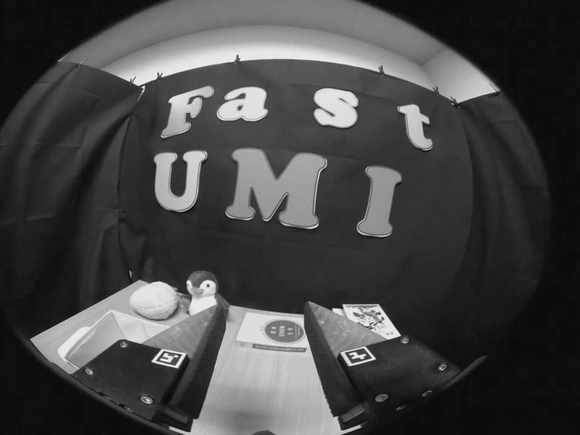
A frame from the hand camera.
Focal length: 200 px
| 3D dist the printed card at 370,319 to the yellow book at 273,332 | 361 mm |
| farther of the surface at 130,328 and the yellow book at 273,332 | the yellow book at 273,332 |
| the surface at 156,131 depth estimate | 895 mm |
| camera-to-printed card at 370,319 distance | 606 mm |
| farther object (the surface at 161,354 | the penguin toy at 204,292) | the penguin toy at 204,292 |
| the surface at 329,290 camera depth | 846 mm |
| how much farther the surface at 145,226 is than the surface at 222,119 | 150 mm |
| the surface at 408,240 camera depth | 792 mm |
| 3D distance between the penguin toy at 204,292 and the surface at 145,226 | 751 mm |
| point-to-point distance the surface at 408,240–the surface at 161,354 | 957 mm |
